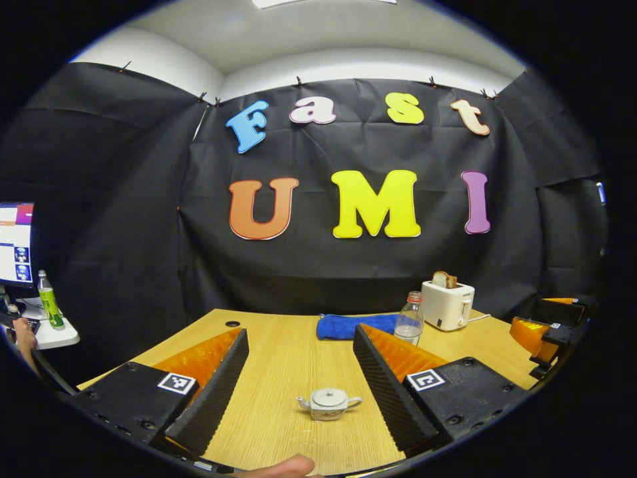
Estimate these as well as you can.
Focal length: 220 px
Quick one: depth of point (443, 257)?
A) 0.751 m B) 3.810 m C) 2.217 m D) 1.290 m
A
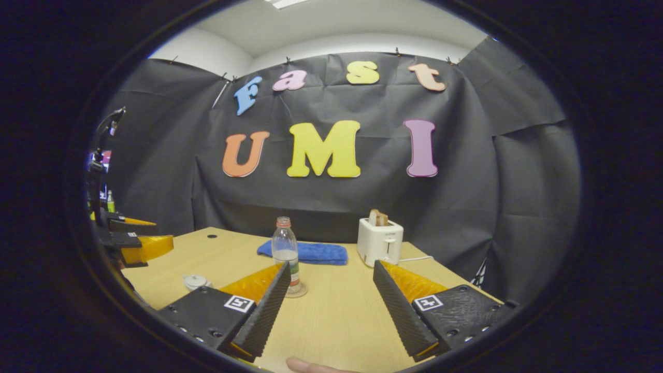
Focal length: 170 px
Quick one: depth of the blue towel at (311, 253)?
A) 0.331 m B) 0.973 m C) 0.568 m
C
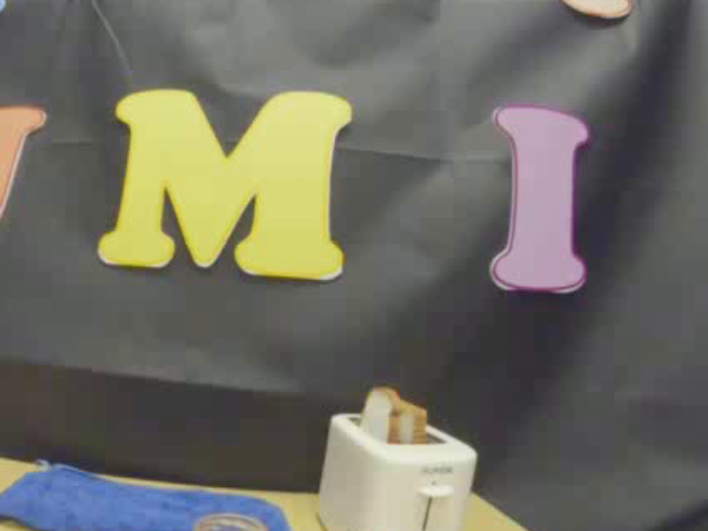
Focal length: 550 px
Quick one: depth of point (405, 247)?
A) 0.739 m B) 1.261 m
A
